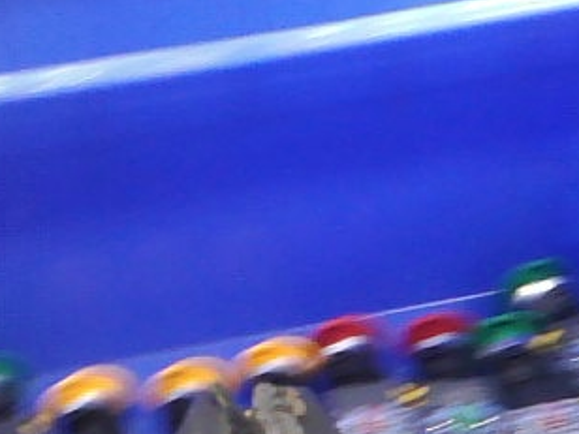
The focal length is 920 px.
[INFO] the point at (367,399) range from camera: 41.1 cm.
